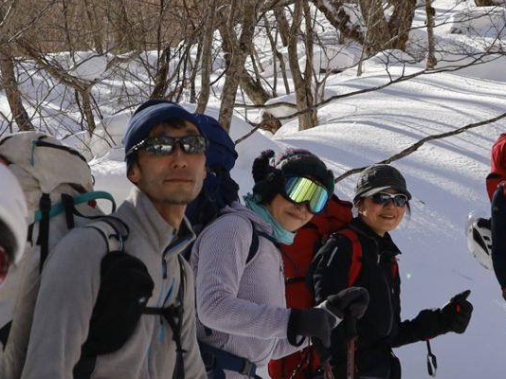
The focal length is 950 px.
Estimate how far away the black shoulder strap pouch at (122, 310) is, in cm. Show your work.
Edge pixels: (124, 251), (101, 356)
Actual size ≈ 26.6 cm
Size in the image = sqrt((124 - 101)^2 + (356 - 251)^2) = 107 px
Distance from the camera = focal length * actual size / size in the image = 950 * 26.6 / 107 = 236.2 cm
